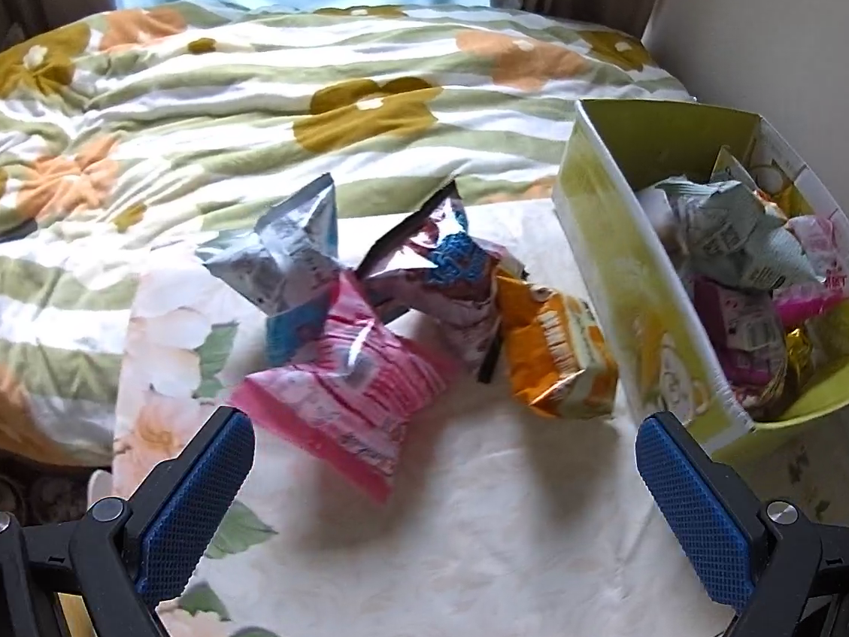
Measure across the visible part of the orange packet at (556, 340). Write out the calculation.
Actual size: about 7.2 cm
Endpoints: (500, 347), (602, 335)
Apparent size = sqrt((602 - 500)^2 + (347 - 335)^2) = 103 px
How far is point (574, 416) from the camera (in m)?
0.289
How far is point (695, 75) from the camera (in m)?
1.136
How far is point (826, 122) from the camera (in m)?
0.728
